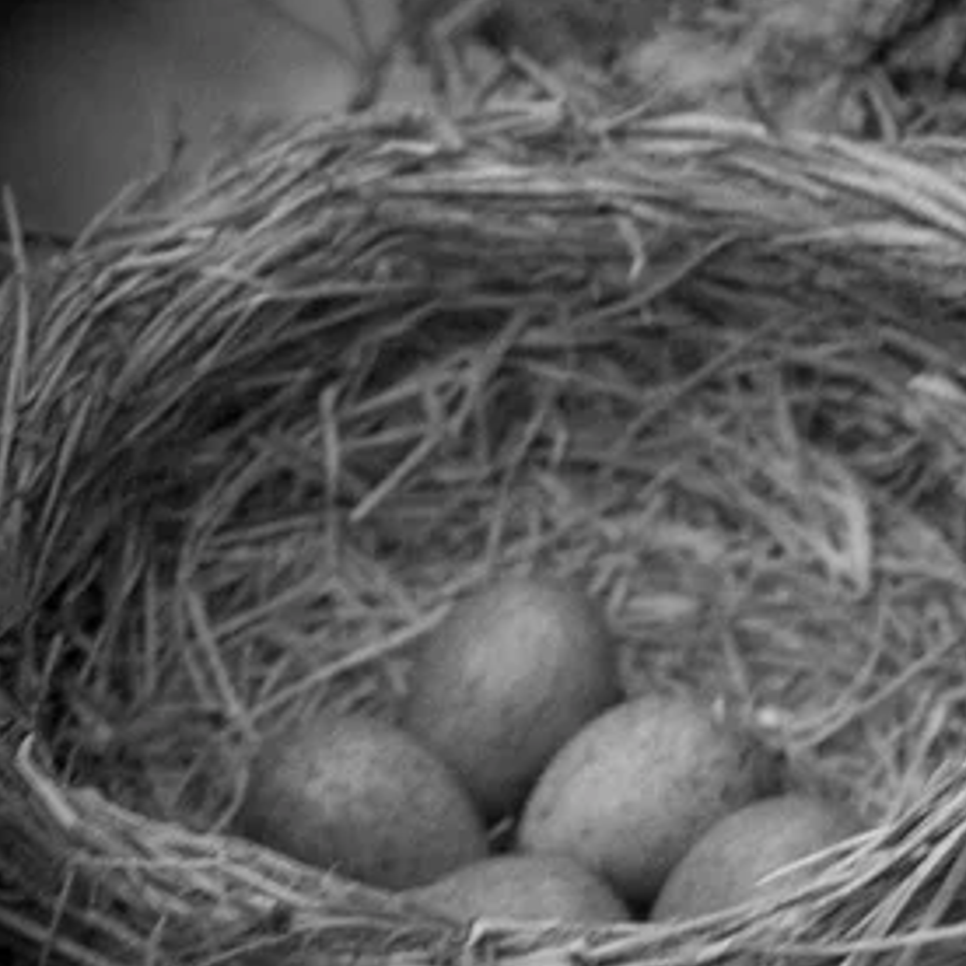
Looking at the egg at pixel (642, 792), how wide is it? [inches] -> 0.7in
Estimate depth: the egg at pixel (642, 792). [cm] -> 31.2cm
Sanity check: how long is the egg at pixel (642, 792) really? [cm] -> 2.7cm
